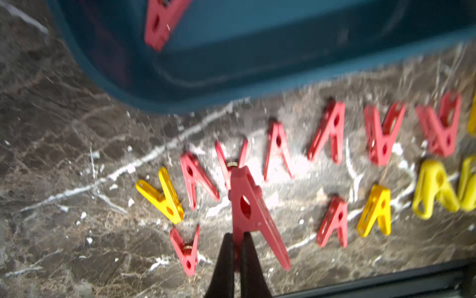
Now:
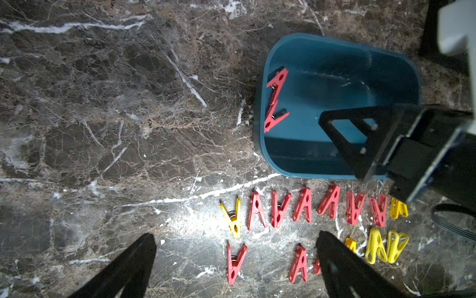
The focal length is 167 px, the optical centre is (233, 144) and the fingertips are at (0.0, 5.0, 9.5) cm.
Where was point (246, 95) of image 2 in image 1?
out of view
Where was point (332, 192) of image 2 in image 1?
[328, 118]
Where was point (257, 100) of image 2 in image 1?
out of view
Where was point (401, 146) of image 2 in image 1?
out of view
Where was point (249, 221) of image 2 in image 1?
[190, 196]
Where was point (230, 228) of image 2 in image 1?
[162, 211]
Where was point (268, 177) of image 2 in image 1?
[202, 123]
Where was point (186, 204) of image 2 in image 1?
[95, 193]
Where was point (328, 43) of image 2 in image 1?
out of view
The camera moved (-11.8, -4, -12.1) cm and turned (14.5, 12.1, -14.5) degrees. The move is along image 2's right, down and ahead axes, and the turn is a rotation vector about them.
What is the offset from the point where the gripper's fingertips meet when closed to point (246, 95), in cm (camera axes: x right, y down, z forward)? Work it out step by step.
In image 1: out of view, so can't triangulate
Estimated depth ≈ 25.8 cm
Right of the camera ≈ 2.0 cm
Down from the camera ≈ -7.1 cm
From the fingertips = (right, down, depth) - fingertips = (2.0, -7.1, 25.8) - (0.0, 5.0, 9.5) = (2.0, -12.1, 16.3) cm
Would the fingertips close on that exact spot? no
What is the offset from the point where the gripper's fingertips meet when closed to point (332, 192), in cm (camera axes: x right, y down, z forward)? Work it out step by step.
In image 1: (328, 118)
Lens distortion: small
Without the rotation = (328, 118) rotated by (-14.5, -12.1, 14.5) degrees = (285, 179)
Disparity in x = 285 - 332 = -47 px
Pixels from centre = 285 - 233 = 52 px
Depth = (focal length × move right - pixels from centre × move ahead) / disparity = (167 × (-11.8) - 52 × (-12.1)) / (-47) = (-1970.6 - (-629.2)) / (-47) = -1341.4 / (-47) = 28.5 cm
Right of the camera ≈ 16.8 cm
Down from the camera ≈ 7.6 cm
From the fingertips = (right, down, depth) - fingertips = (16.8, 7.6, 28.5) - (0.0, 5.0, 9.5) = (16.8, 2.6, 19.0) cm
Would the fingertips close on that exact spot? no
